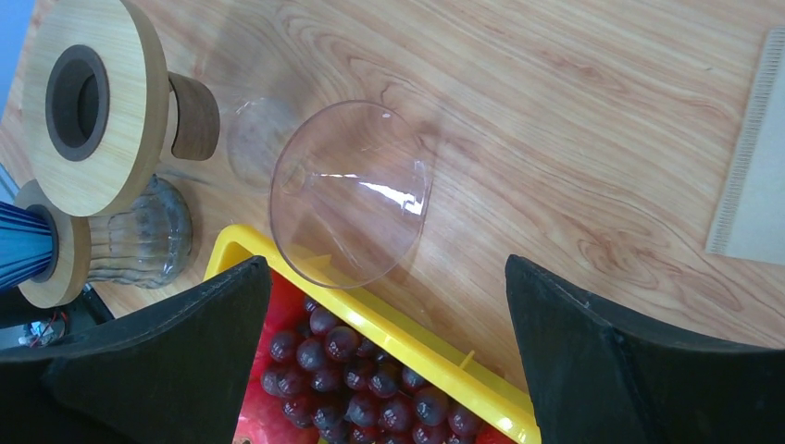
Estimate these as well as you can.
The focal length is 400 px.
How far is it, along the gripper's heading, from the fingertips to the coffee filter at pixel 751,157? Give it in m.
Approximately 0.069m.
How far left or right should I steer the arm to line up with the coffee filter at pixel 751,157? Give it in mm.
188mm to the right, roughly.
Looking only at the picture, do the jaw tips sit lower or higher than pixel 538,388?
In the picture, the jaw tips appear higher than pixel 538,388.
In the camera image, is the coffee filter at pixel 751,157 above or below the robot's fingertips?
The coffee filter at pixel 751,157 appears above the robot's fingertips in the camera image.
